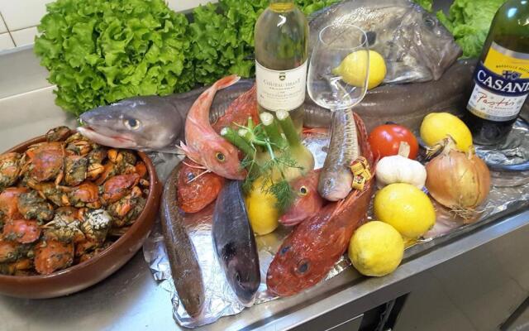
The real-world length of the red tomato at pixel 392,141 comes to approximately 0.069 meters.
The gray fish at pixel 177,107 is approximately 0.108 meters in width.
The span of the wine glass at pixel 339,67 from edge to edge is 0.082 meters.
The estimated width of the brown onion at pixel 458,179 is 0.083 meters.
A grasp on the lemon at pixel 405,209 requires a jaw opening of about 0.057 meters.
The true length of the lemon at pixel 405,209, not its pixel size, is 0.082 meters.
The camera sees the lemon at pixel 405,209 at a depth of 0.805 meters.
